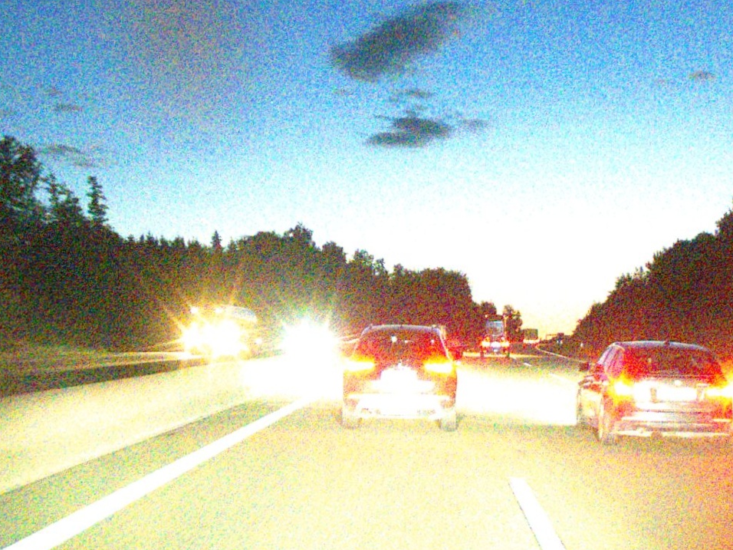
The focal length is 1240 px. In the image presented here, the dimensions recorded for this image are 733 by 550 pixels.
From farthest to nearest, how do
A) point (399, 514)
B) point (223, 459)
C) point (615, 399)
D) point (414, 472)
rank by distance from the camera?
point (615, 399), point (223, 459), point (414, 472), point (399, 514)

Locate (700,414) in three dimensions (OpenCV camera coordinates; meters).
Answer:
(4.05, 1.61, 14.74)

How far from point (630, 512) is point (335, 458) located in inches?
202

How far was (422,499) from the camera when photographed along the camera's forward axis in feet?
36.8

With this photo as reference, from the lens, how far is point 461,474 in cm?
1329

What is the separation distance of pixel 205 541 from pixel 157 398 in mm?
9782

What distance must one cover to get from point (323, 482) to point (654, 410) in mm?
4610

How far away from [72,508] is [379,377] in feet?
21.9

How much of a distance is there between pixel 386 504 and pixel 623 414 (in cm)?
563

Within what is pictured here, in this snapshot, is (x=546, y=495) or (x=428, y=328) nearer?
(x=546, y=495)

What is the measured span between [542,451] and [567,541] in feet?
22.8

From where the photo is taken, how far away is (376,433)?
18384mm

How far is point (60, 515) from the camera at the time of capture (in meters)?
10.1

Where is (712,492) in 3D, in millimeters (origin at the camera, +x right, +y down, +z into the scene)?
(3374, 2026, 11842)

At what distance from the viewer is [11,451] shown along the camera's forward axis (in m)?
12.2

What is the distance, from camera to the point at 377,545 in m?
8.88

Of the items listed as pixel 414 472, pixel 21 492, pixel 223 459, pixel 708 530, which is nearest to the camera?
pixel 708 530

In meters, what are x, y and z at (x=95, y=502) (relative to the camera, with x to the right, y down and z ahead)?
(-2.35, 1.89, 10.88)

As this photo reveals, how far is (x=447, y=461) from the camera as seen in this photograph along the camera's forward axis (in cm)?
1455

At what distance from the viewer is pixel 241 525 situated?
970cm

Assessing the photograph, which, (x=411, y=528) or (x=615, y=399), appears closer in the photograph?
(x=411, y=528)

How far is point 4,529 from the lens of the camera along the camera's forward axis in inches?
371
